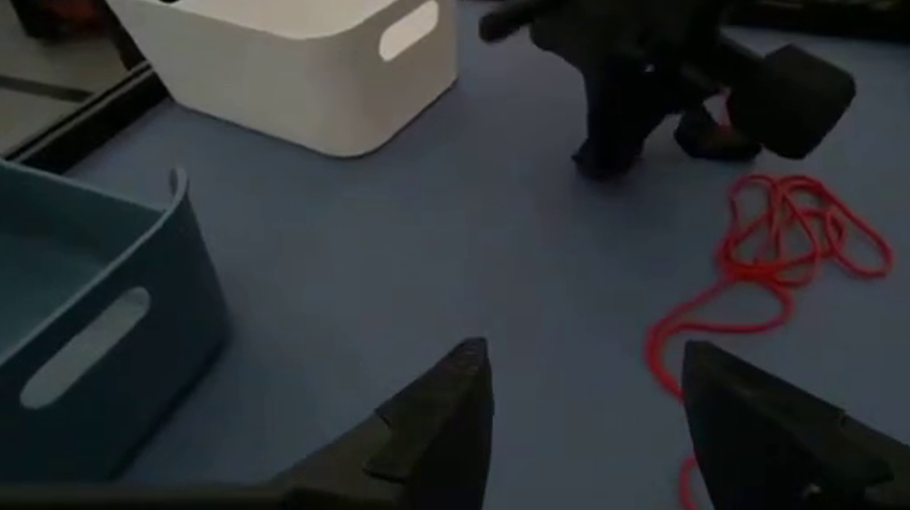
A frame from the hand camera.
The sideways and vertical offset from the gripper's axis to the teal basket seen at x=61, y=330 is 155 mm to the left and 21 mm down.
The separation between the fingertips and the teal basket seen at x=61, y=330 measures 168 mm.
